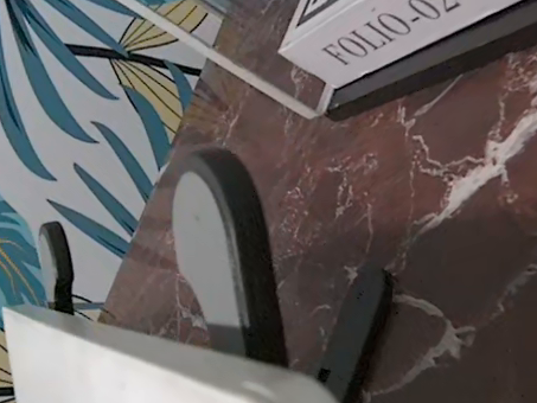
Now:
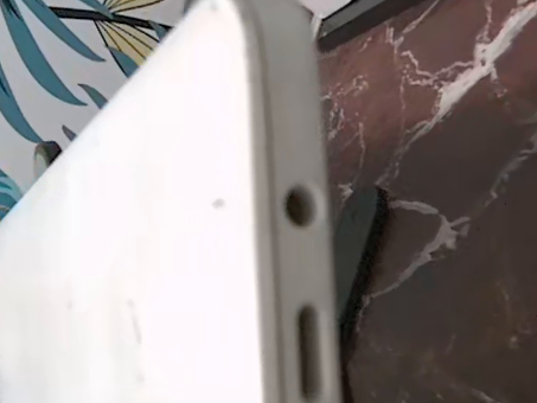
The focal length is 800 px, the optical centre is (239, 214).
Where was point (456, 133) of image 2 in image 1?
[465, 232]
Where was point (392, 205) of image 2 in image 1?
[398, 298]
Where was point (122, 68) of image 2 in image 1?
[136, 107]
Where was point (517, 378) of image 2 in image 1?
out of view
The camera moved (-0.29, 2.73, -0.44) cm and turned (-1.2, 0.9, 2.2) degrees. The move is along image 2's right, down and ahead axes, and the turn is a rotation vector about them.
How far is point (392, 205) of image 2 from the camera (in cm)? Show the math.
Same point in image 1: (398, 298)
Lens distortion: small, but non-square pixels can throw off triangulation
Estimated depth ~ 34.1 cm
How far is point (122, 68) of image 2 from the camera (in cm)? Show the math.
Same point in image 1: (136, 107)
Lens distortion: small, but non-square pixels can throw off triangulation
Estimated depth ~ 91.2 cm
